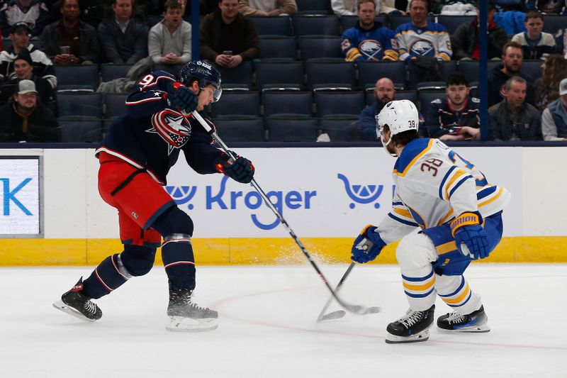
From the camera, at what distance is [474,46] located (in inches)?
506

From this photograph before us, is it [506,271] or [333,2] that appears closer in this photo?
[506,271]

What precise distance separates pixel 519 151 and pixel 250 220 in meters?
1.86

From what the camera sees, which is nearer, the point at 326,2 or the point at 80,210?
the point at 80,210

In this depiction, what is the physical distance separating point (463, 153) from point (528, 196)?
52 centimetres

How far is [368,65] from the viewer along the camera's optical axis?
1284cm

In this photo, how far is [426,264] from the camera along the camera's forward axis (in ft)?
21.9

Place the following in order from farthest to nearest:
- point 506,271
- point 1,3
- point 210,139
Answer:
point 1,3
point 506,271
point 210,139

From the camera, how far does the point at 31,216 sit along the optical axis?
11727 mm

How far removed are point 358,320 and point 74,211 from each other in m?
4.34

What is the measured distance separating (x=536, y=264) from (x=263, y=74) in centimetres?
230

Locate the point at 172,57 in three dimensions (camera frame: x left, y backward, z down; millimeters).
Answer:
(754, -12453, -897)

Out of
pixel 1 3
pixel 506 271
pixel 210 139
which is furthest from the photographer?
pixel 1 3

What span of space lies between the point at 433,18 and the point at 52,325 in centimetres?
660

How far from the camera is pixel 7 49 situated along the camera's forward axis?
40.7 feet

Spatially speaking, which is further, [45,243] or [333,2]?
[333,2]

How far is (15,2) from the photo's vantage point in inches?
537

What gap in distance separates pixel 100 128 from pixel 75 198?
488 millimetres

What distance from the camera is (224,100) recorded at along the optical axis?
12.1 m

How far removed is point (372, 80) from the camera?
1264 centimetres

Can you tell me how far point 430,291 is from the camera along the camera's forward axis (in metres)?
6.78

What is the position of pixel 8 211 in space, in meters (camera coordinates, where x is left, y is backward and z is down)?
(1.75, -11.64, 0.14)

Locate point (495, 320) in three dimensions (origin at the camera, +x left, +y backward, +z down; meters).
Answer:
(-0.91, -7.87, 0.57)
